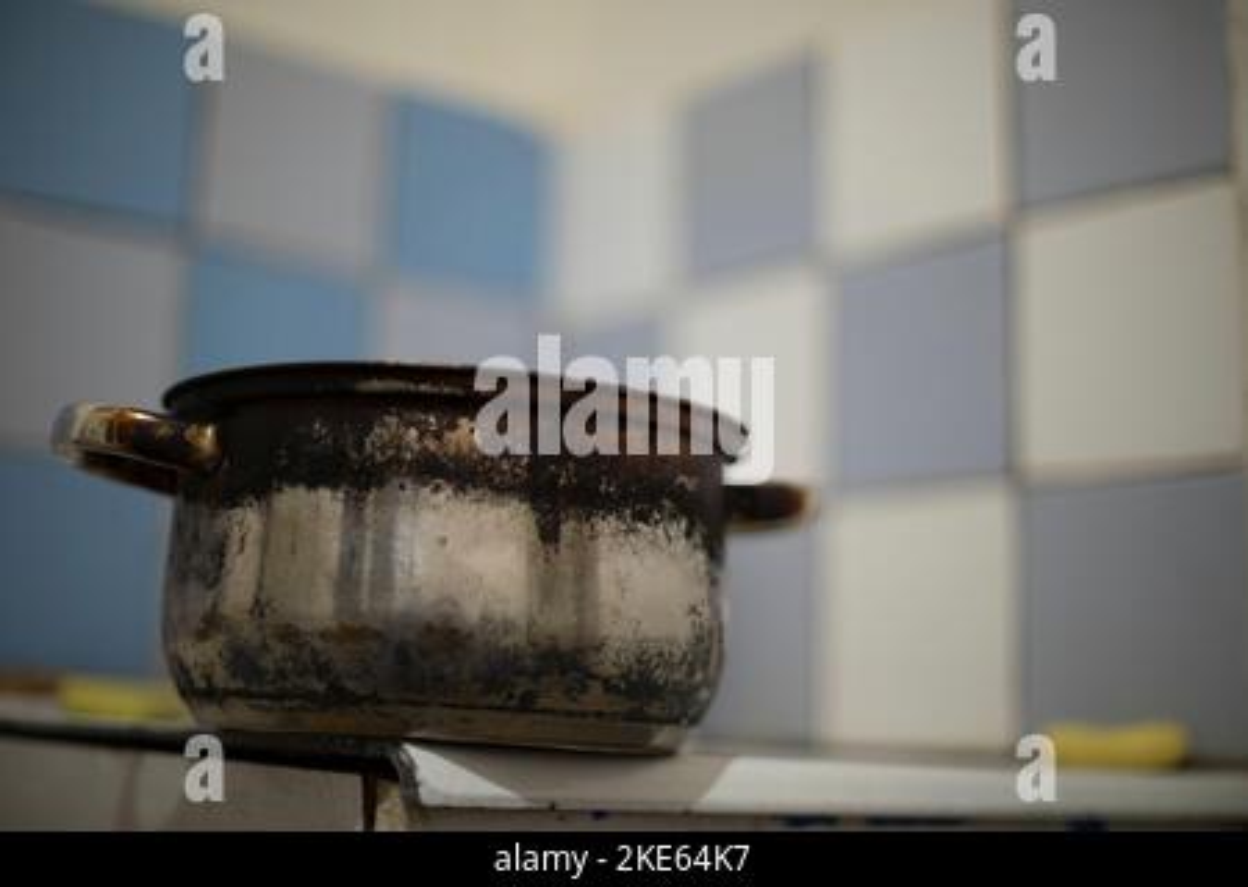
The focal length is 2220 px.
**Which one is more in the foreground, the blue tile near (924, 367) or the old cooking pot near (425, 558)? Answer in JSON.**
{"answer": "old cooking pot"}

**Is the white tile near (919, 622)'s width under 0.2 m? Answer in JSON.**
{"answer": true}

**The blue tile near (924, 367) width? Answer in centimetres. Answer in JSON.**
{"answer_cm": 14.1}

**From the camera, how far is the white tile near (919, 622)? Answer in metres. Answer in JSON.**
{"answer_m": 1.323}

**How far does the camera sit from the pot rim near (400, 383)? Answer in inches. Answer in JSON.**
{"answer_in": 33.5}

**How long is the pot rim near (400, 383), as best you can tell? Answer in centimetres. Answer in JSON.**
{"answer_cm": 22.3}

